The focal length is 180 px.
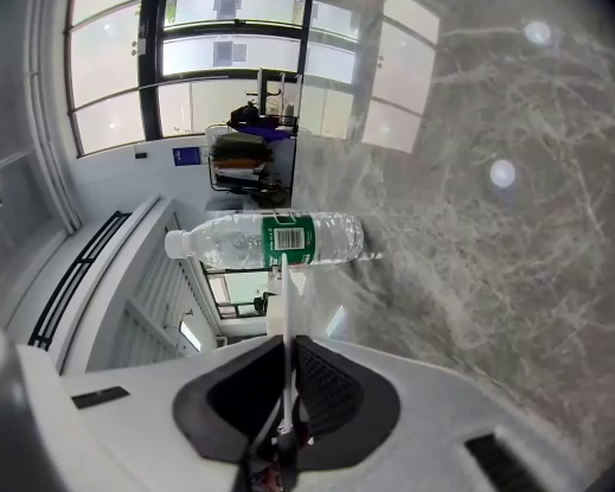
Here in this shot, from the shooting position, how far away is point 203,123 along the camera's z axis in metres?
2.41

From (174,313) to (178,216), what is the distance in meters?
2.00

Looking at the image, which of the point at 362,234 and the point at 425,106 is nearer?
the point at 425,106

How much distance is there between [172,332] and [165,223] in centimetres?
210.7

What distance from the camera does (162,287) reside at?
2.65 meters

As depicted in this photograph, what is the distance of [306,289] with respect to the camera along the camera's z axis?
469mm

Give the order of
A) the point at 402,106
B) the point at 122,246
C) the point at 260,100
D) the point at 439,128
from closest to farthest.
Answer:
the point at 439,128, the point at 402,106, the point at 122,246, the point at 260,100

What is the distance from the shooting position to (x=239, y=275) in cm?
443.1

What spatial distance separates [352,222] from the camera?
207mm

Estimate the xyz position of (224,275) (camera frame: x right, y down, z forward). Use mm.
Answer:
(-2136, 769, 4283)

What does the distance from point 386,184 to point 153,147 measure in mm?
3651

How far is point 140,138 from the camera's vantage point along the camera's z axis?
2.09m

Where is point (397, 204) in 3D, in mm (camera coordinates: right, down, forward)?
(83, -38, 156)

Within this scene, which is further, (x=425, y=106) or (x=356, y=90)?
(x=356, y=90)

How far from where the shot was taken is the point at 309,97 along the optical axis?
34.6cm

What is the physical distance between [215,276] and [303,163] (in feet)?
15.05

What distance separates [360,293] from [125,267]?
255.5 cm

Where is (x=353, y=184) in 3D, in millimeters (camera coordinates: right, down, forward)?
(60, -79, 224)

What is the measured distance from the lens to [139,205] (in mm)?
2530

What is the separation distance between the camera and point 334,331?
0.30 m

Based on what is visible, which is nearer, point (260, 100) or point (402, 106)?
point (402, 106)

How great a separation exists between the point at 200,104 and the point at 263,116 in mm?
1175

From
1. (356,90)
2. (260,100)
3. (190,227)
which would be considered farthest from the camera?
(190,227)
